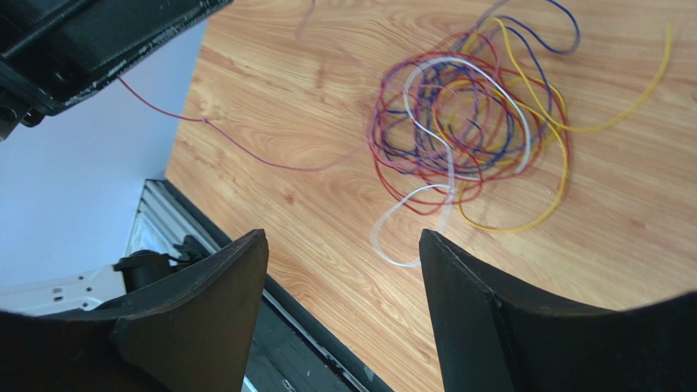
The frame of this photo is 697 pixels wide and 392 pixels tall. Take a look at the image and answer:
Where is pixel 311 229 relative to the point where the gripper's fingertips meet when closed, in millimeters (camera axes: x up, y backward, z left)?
(-29, -316, 43)

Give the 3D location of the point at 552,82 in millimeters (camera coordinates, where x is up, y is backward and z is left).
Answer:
(97, -302, -181)

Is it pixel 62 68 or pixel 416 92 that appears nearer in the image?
pixel 62 68

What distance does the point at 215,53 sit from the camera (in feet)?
2.030

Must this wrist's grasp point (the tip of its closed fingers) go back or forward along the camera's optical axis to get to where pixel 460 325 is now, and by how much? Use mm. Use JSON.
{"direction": "back", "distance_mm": 55}

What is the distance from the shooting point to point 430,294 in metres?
0.128

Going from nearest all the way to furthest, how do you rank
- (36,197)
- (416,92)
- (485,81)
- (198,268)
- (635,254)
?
1. (198,268)
2. (635,254)
3. (485,81)
4. (416,92)
5. (36,197)

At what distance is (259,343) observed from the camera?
1.667 feet

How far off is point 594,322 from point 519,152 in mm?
304

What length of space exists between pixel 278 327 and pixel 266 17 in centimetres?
46.1

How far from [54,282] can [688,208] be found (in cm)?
61.2

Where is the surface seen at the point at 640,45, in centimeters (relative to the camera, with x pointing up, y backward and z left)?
(11.4, -26.7, -22.8)

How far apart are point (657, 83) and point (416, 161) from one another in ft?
0.658

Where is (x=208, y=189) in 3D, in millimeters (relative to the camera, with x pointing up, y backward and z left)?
(9, -615, 239)

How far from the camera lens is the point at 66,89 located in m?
0.135

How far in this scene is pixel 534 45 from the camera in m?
0.312

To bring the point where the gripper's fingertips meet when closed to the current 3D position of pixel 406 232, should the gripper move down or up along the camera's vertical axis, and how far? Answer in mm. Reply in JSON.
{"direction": "down", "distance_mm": 24}

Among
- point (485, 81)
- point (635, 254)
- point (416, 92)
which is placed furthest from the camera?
point (416, 92)

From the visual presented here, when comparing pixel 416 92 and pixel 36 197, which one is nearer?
pixel 416 92

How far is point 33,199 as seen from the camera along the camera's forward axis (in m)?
0.630

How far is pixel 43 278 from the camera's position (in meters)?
0.713

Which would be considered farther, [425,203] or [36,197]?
[36,197]

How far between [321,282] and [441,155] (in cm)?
22.0

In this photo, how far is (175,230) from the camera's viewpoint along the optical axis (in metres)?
0.671

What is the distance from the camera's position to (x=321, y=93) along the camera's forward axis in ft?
1.520

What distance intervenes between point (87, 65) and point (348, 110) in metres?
0.321

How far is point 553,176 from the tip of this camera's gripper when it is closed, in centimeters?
23.6
